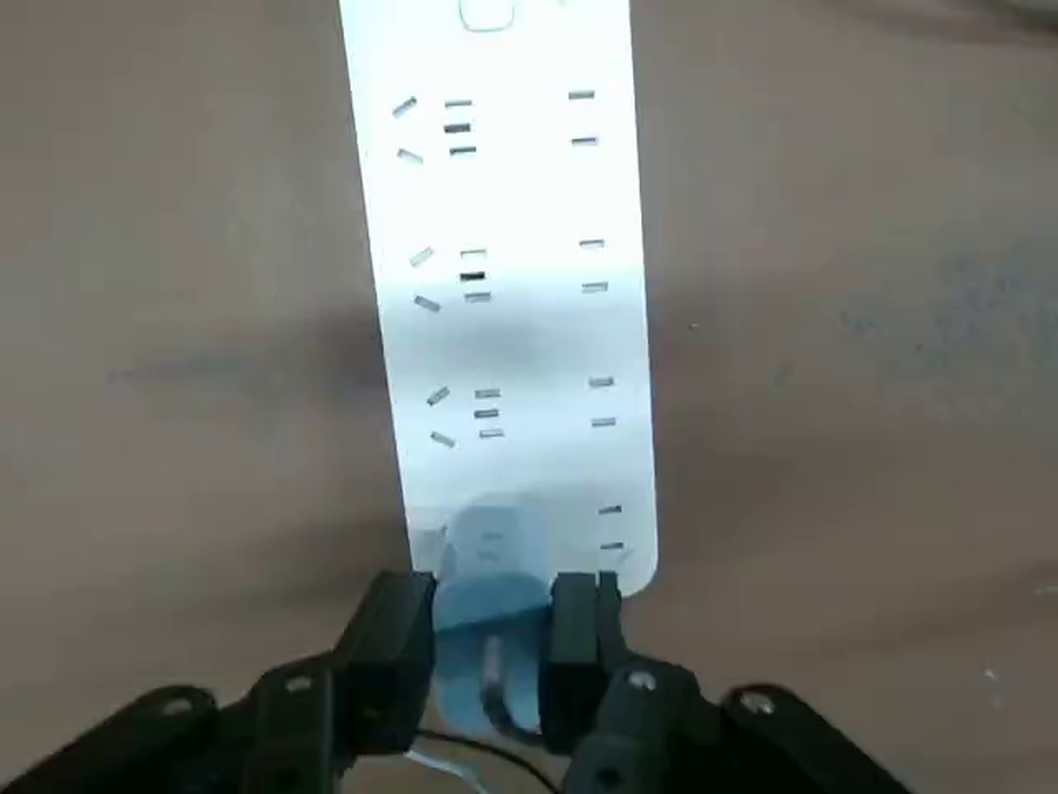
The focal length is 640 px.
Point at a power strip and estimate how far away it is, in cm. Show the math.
Position in the image: (493, 106)
Edges: (378, 303), (644, 287)
Apparent size = sqrt((644 - 378)^2 + (303 - 287)^2) = 266 px
Actual size ≈ 8.0 cm
Distance from the camera = focal length * actual size / apparent size = 640 * 8.0 / 266 = 19.2 cm
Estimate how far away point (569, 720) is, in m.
0.112
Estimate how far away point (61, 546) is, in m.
0.216
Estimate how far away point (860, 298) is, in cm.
22.1
